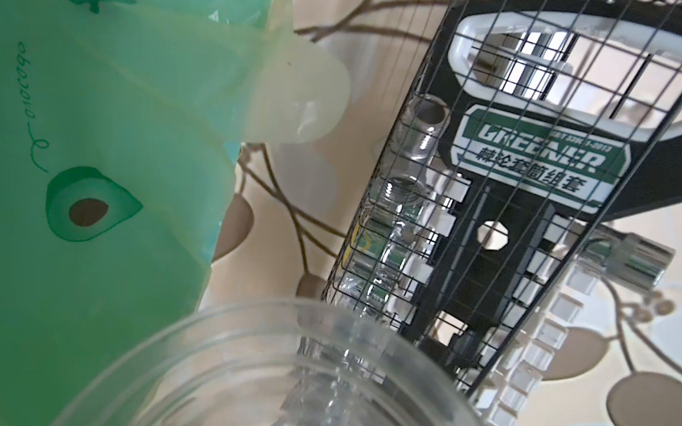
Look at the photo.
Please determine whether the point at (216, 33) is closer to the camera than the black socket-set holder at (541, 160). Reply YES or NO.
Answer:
YES.
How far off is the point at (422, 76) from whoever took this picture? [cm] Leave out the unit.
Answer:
23.2
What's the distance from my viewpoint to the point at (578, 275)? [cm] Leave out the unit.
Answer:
20.9
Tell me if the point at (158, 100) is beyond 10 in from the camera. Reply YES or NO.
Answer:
NO.
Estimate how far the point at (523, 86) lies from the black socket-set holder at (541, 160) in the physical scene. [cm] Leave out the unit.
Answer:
3.6
